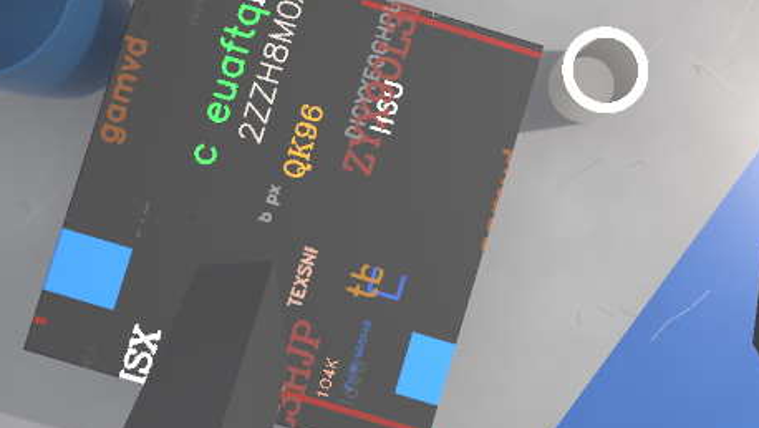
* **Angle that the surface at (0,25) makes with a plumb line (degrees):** 89°
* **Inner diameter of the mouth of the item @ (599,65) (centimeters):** 2.5 centimeters
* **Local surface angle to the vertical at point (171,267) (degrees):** 90°
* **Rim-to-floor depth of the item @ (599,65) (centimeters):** 3.6 centimeters
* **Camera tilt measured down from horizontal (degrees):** 88°
